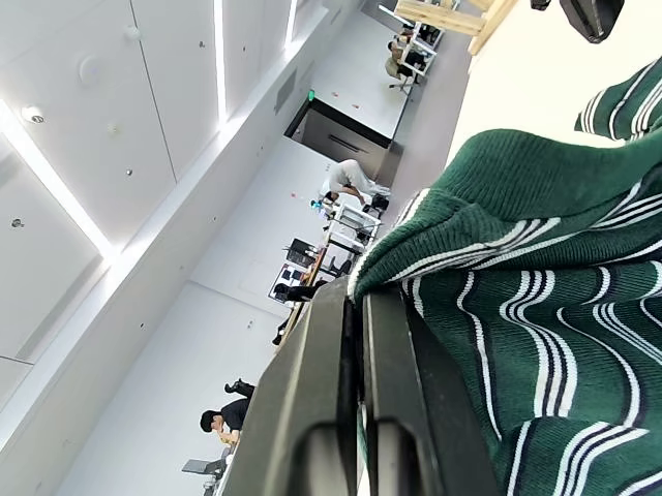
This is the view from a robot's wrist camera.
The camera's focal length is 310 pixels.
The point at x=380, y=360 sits 6 centimetres from the camera.
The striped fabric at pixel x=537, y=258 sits 9 centimetres from the camera.
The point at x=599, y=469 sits 9 centimetres from the camera.
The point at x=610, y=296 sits 10 centimetres from the camera.
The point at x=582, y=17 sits 19 centimetres from the camera.
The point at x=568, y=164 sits 7 centimetres from the camera.
